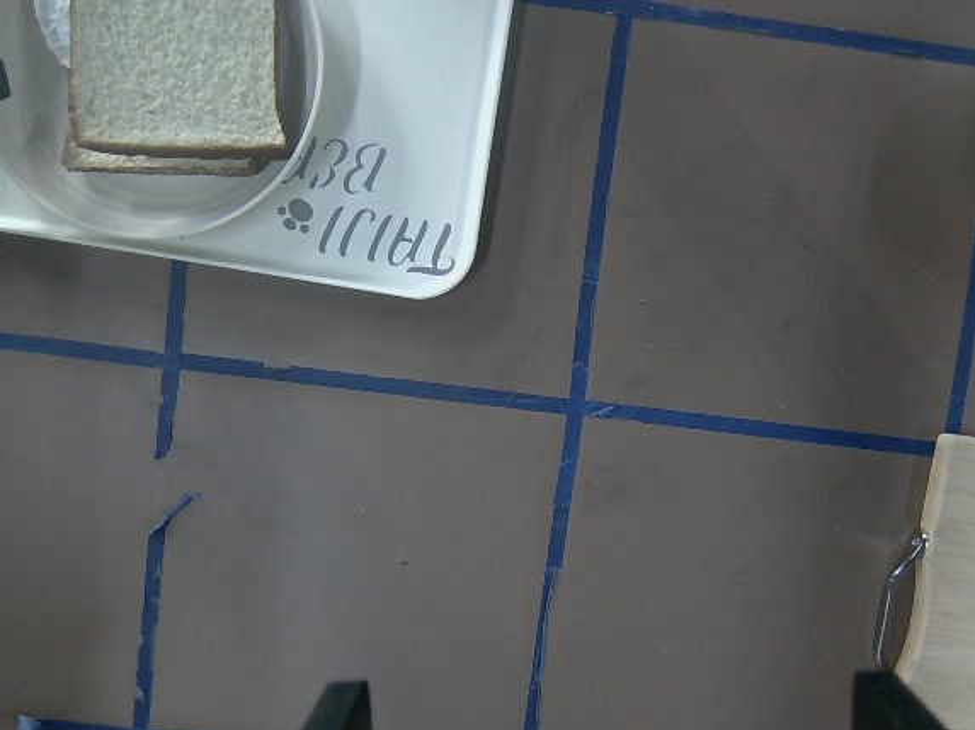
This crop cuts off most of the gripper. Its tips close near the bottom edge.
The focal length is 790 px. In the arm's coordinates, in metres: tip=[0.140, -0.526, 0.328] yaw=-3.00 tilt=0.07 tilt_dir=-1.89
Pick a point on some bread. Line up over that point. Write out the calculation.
Bread: at (172, 75)
Where the gripper would land: (554, 485)
Gap right in the picture ≈ -0.201 m
Gap up in the picture ≈ 0.231 m
Picture right, in the arm's axes = (cos(yaw), sin(yaw)) = (cos(-3.00), sin(-3.00)) = (-0.990, -0.141)
Picture up, in the arm's axes = (-sin(yaw), cos(yaw)) = (0.141, -0.990)
Move = gap right × picture right + gap up × picture up = -0.201 × (-0.990, -0.141) + 0.231 × (0.141, -0.990) = (0.232, -0.200) m
New position = tip + move = (0.140, -0.526) + (0.232, -0.200) = (0.372, -0.726) m
Distance to move = √(0.232² + (-0.200)²) = 0.306 m
Lined up to begin with (within 0.02 m)? 0.306 ≥ 0.02, so no
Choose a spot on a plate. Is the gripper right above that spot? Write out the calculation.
Plate: at (123, 205)
Where the gripper would land: (554, 485)
Gap right in the picture ≈ -0.252 m
Gap up in the picture ≈ 0.173 m
Picture right, in the arm's axes = (cos(yaw), sin(yaw)) = (cos(-3.00), sin(-3.00)) = (-0.990, -0.141)
Picture up, in the arm's axes = (-sin(yaw), cos(yaw)) = (0.141, -0.990)
Move = gap right × picture right + gap up × picture up = -0.252 × (-0.990, -0.141) + 0.173 × (0.141, -0.990) = (0.274, -0.136) m
New position = tip + move = (0.140, -0.526) + (0.274, -0.136) = (0.414, -0.662) m
Distance to move = √(0.274² + (-0.136)²) = 0.306 m
Lined up (within 0.02 m)? 0.306 ≥ 0.02, so no
